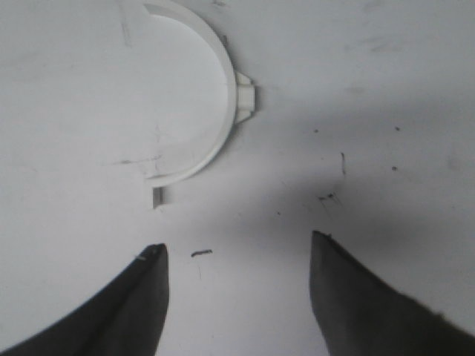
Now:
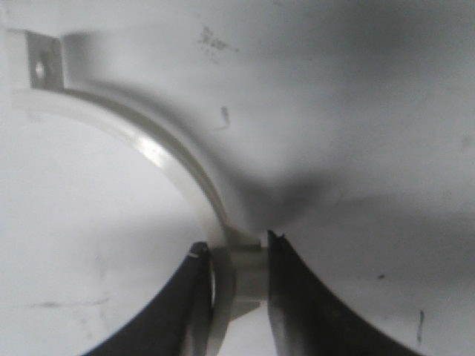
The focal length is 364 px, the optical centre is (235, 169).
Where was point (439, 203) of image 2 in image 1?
[342, 85]
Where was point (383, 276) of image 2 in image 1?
[317, 131]
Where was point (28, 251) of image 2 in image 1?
[114, 127]
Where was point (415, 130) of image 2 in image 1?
[324, 44]
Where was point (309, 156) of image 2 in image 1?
[271, 61]
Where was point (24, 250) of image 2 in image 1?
[112, 126]
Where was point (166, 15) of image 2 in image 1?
out of view
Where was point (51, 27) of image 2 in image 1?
out of view
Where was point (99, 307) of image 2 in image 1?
[154, 162]
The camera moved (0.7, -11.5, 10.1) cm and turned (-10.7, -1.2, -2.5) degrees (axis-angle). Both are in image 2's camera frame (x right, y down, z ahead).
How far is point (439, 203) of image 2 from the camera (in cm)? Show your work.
Same point in image 1: (342, 85)
Lens distortion: small
Corrected for the turn = (342, 85) rotated by (10.7, 1.2, 2.5) degrees = (363, 14)
Parallax in y = 14 - 203 = -189 px
Pixels from centre = 14 - 169 = -155 px
Depth = (focal length * move down - pixels from centre * move ahead) / parallax = (364 * (-11.5) - (-155) * 10.1) / (-189) = (-4186 - (-1565.5)) / (-189) = -2620.5 / (-189) = 13.9 cm
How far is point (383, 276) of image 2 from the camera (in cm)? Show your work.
Same point in image 1: (317, 131)
Lens distortion: small
Corrected for the turn = (317, 131) rotated by (10.7, 1.2, 2.5) degrees = (331, 64)
Parallax in y = 64 - 276 = -212 px
Pixels from centre = 64 - 169 = -105 px
Depth = (focal length * move down - pixels from centre * move ahead) / parallax = (364 * (-11.5) - (-105) * 10.1) / (-212) = (-4186 - (-1060.5)) / (-212) = -3125.5 / (-212) = 14.7 cm
